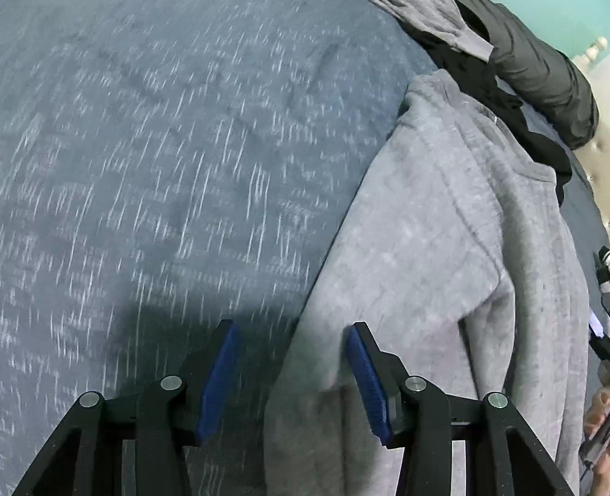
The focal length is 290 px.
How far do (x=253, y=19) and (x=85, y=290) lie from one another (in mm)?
264

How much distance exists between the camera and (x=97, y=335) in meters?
0.089

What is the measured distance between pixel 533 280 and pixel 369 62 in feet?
0.843

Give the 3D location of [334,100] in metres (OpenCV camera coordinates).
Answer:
(0.023, -0.109, 0.195)

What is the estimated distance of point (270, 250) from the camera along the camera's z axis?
0.133m

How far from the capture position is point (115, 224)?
0.343ft

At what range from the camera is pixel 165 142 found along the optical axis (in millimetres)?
127

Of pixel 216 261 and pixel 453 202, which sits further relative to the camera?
pixel 453 202

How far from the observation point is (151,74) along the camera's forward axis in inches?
5.41

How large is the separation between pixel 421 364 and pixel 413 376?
0.070m

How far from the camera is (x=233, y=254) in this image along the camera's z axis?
12.5 cm

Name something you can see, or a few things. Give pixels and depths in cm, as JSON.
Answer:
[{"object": "grey sweatshirt", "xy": [446, 259], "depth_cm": 15.0}, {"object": "blue patterned bedspread", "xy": [127, 165], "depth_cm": 11.4}]

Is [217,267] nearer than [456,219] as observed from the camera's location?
Yes

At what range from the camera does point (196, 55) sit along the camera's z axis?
15.9 cm

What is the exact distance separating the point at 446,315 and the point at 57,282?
0.618 feet

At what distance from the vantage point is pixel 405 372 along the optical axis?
83 mm

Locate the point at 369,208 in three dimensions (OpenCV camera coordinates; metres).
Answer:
(0.035, -0.021, 0.153)

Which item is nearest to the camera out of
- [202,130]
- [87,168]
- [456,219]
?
[87,168]
